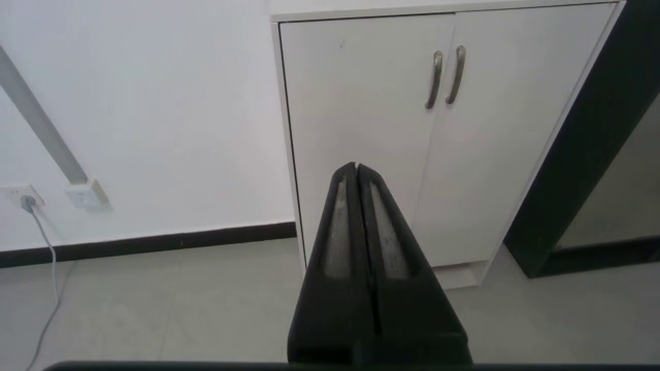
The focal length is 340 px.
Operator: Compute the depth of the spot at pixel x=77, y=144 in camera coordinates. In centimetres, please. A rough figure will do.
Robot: 76 cm
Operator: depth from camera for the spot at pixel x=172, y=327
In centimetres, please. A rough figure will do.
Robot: 85 cm
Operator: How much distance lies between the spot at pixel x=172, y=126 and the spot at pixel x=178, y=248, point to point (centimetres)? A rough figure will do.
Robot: 41 cm
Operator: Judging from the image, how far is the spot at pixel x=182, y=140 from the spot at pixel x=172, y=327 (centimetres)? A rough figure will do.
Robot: 46 cm
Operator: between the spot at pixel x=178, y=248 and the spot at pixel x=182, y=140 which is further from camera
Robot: the spot at pixel x=178, y=248
